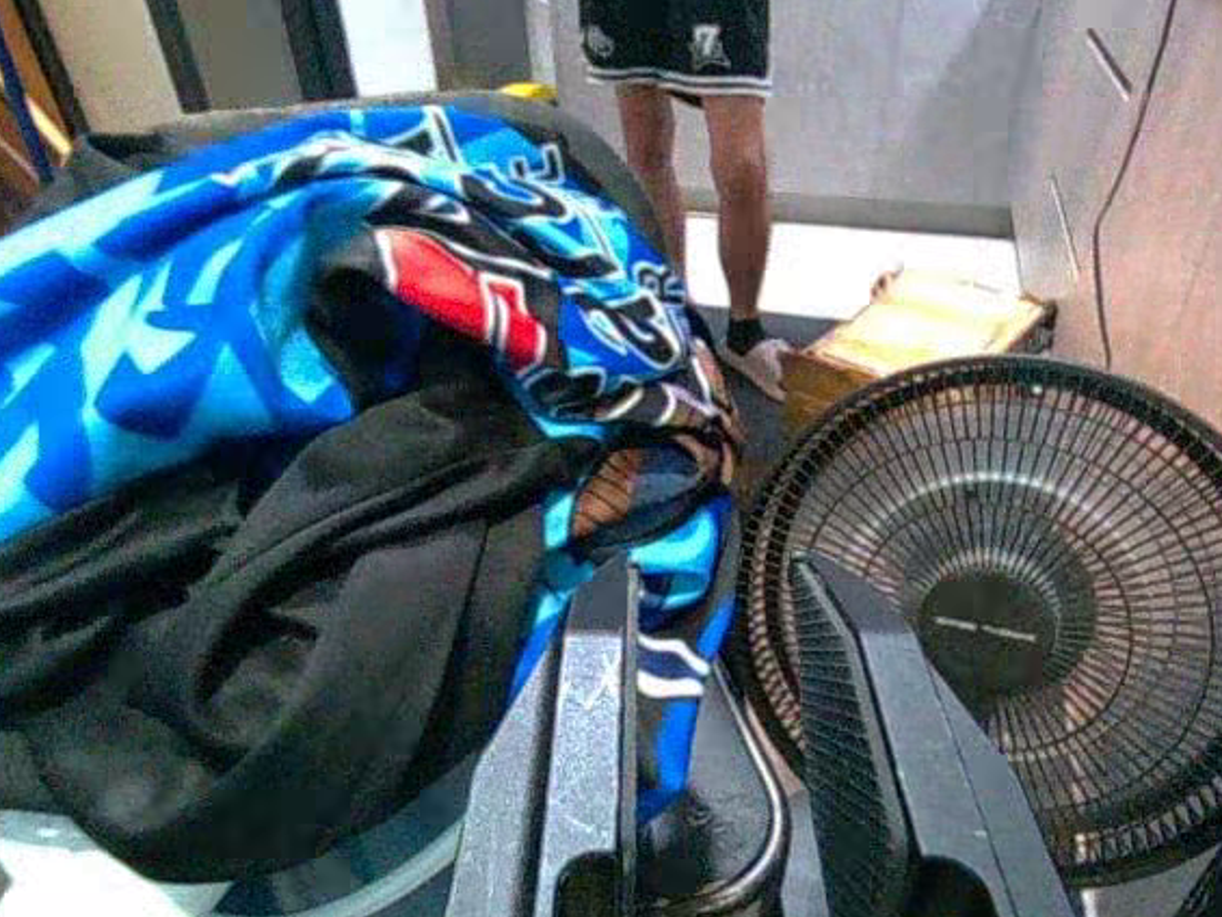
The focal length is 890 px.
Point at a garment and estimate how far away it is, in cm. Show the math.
Pixel: (308, 407)
Edges: (152, 171), (417, 789)
Span in the image = √((417 - 152)² + (789 - 171)²) = 672 px
True span ≈ 18.4 cm
Depth = focal length × true span / span in the image = 890 × 18.4 / 672 = 24.4 cm
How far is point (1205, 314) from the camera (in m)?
0.78
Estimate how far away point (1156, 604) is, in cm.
55.5
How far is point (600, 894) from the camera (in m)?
0.07
